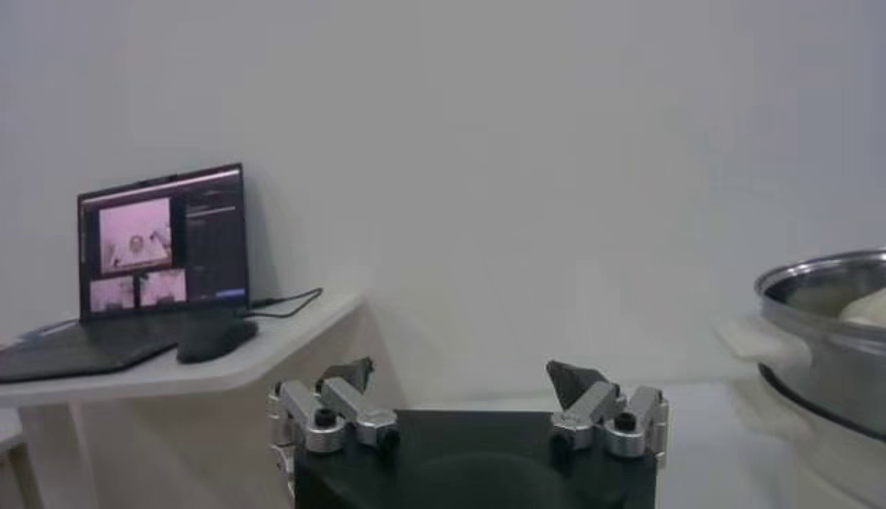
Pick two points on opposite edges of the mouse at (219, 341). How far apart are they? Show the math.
True span ≈ 9.9 cm
Edges: (177, 357), (257, 327)
Apparent span = sqrt((257 - 177)^2 + (357 - 327)^2) = 85 px
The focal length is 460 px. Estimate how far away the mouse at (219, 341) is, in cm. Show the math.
Depth = focal length * true span / apparent span = 460 * 9.9 / 85 = 53.6 cm
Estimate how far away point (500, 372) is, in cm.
76.1
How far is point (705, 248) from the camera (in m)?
0.677
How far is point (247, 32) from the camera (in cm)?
78.9
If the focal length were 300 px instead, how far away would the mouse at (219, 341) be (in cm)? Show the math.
Depth = focal length * true span / apparent span = 300 * 9.9 / 85 = 34.9 cm
